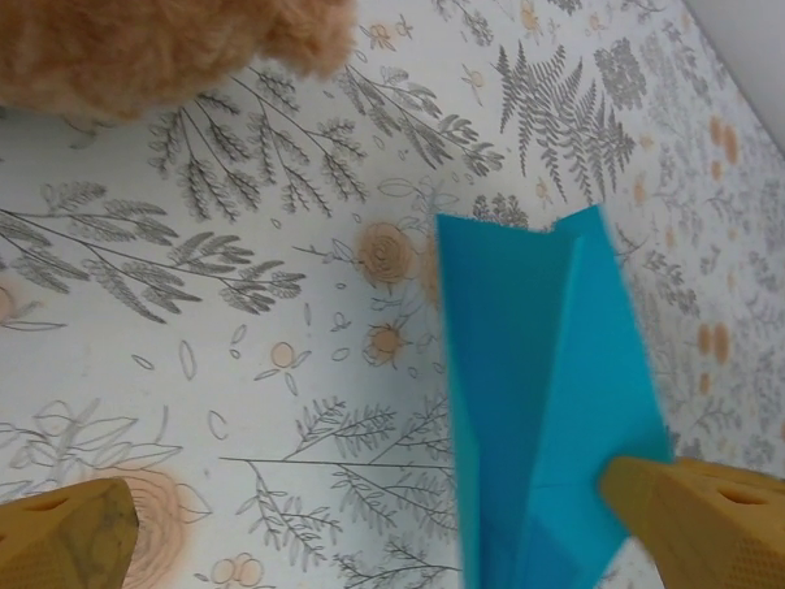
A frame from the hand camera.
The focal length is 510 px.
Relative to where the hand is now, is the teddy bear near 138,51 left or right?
Left.
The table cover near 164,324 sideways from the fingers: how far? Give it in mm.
72 millimetres to the left.
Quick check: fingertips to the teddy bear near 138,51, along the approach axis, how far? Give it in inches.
1.8 inches.
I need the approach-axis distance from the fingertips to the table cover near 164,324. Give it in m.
0.077 metres.
